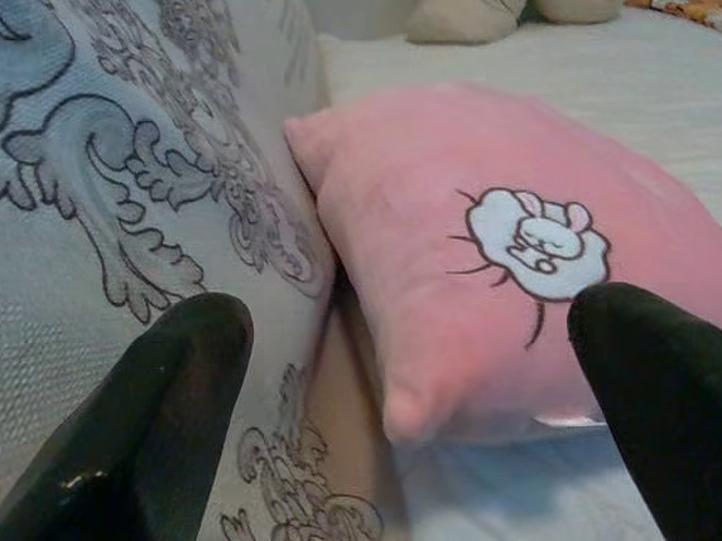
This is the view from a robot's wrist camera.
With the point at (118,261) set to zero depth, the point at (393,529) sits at 12 cm.
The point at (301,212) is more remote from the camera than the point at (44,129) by 22 cm.
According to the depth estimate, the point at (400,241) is 28 cm from the camera.
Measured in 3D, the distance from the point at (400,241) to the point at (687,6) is 118 cm.
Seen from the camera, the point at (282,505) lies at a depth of 20 cm.
